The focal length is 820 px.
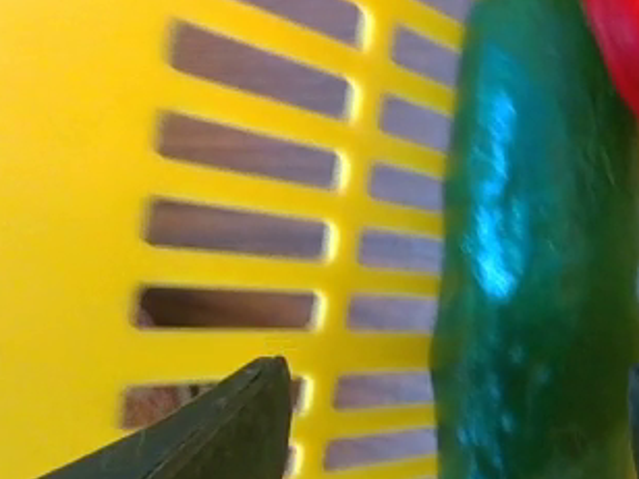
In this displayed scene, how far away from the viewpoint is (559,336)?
0.522 ft

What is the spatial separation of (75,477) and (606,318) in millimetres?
109

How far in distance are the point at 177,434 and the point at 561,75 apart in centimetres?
10.6

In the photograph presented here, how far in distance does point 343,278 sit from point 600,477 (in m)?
0.069

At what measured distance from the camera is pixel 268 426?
13.6cm

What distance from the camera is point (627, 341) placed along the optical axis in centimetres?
16.3

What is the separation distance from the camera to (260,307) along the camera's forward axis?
0.878ft

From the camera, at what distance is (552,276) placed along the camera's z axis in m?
0.160

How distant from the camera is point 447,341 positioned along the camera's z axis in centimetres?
17.5

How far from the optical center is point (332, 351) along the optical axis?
178mm

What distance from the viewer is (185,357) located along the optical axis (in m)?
0.150

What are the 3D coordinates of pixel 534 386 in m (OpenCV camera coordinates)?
(0.043, 0.030, 0.160)

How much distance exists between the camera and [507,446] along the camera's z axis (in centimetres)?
16.2

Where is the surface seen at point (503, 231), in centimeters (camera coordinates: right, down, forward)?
(3.7, -0.2, 16.4)

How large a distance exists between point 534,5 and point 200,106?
0.242ft

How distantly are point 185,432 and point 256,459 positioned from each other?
0.022 metres

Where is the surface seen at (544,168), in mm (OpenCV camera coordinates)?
(46, -14, 162)
